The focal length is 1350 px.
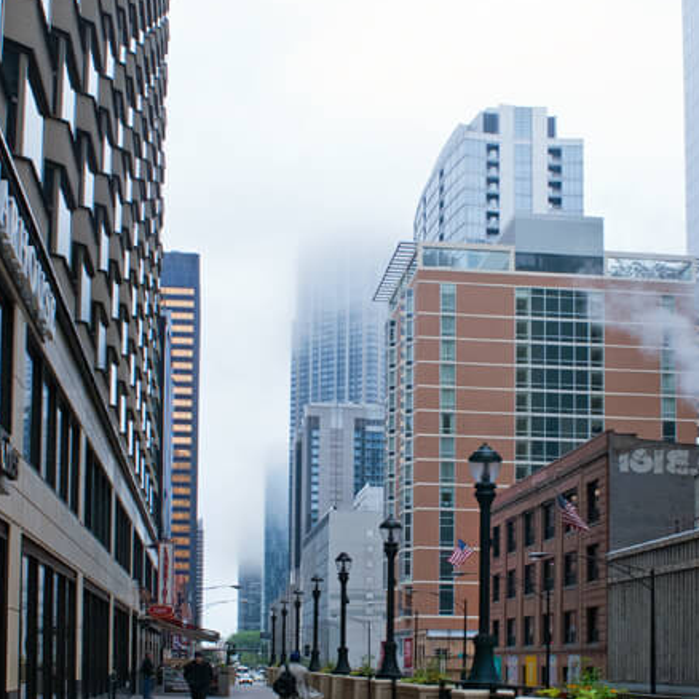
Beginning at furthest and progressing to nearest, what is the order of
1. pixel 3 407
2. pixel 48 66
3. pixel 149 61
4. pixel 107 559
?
1. pixel 149 61
2. pixel 107 559
3. pixel 48 66
4. pixel 3 407

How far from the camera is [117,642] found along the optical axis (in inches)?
2052

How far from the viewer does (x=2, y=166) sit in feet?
60.0

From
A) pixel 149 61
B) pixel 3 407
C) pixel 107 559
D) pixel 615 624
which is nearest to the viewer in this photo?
pixel 3 407

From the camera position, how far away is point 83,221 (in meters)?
32.0

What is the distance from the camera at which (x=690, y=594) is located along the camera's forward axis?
192ft

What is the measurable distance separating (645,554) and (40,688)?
4352 centimetres

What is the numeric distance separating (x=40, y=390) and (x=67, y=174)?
556 centimetres

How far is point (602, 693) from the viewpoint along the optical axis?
14.8 metres

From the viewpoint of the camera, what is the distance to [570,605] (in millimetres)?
75970

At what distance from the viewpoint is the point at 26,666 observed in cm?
2332

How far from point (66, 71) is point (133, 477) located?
3079 cm

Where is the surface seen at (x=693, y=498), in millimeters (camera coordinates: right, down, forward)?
(19191, 8317, 74383)

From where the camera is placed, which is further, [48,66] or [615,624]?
[615,624]

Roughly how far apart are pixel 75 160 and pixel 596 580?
4913 cm

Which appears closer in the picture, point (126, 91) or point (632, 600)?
point (126, 91)

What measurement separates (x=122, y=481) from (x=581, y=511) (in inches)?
1319

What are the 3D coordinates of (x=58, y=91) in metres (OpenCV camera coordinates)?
(-5.85, -5.18, 27.73)

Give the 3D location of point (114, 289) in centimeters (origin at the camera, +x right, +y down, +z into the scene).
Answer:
(-735, -186, 4273)

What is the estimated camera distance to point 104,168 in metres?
37.7

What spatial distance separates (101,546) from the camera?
40.9 meters

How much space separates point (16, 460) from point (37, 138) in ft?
28.2

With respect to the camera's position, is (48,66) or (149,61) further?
(149,61)
